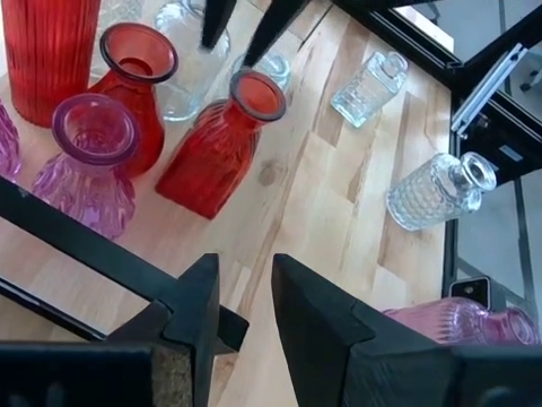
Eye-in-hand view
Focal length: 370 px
How far forward is the smaller pink vase near <82, 184>, measured from the fingertips along where the gripper points? [meters] Answer in a sentence.
Answer:
Measured along the approach axis, the fingertips are short of the smaller pink vase near <82, 184> by 0.078 metres.
How far forward is the tall red ribbed vase near <50, 26>, measured from the fingertips along where the gripper points? [meters] Answer in a sentence.
Answer:
Measured along the approach axis, the fingertips are short of the tall red ribbed vase near <50, 26> by 0.122 metres.
How far forward is the ribbed pink vase near <452, 320>, measured from the fingertips along where the gripper points? [meters] Answer in a sentence.
Answer:
Measured along the approach axis, the fingertips are short of the ribbed pink vase near <452, 320> by 0.143 metres.
Looking at the image, how far left or right of the fingertips is the tall red ribbed vase near <50, 26>? [meters] Answer in a sentence.
Answer:
Measured left/right from the fingertips, the tall red ribbed vase near <50, 26> sits 0.101 metres left.
Which way is the smaller pink vase near <82, 184>, left or right of the gripper jaws? Answer in a sentence.
Answer:
Compared with the jaws, the smaller pink vase near <82, 184> is off to the left.
My fingers vs the ribbed pink vase near <452, 320>: how far apart, left to right? [meters] Answer in a sentence.
Answer:
The sideways correction needed to align the end effector with the ribbed pink vase near <452, 320> is 0.176 metres right.
